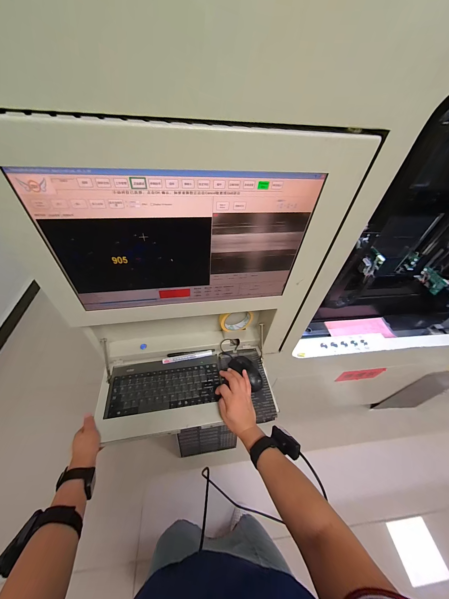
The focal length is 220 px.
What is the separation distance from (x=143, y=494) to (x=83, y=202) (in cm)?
127.2

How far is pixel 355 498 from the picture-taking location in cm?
141.7

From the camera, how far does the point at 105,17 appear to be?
397 mm

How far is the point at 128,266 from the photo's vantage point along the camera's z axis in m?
0.379

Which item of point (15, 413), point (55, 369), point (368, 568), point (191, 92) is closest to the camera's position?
point (368, 568)

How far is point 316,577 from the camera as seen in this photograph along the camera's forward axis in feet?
0.931

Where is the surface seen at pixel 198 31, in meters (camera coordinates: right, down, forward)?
(-0.057, -0.589, 0.487)

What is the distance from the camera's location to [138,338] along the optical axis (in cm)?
62.3

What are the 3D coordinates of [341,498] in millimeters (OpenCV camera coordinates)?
(774, 1320, 1472)

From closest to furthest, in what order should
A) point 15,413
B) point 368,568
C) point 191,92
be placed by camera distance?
point 368,568 → point 191,92 → point 15,413

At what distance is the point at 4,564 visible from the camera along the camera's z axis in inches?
12.33

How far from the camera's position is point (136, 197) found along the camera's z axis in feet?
0.985

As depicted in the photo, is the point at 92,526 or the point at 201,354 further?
the point at 92,526

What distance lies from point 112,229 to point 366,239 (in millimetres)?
702

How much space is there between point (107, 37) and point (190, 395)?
764 mm

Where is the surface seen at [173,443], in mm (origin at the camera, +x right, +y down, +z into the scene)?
(-266, 749, 1152)

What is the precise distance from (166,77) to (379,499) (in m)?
2.172

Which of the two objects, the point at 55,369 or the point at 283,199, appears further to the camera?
the point at 55,369

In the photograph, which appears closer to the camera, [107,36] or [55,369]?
[107,36]

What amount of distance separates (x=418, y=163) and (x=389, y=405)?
4.349ft

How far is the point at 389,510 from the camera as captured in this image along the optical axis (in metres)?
1.279

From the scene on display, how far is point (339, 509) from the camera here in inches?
57.54

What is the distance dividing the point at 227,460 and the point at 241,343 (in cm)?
85.2
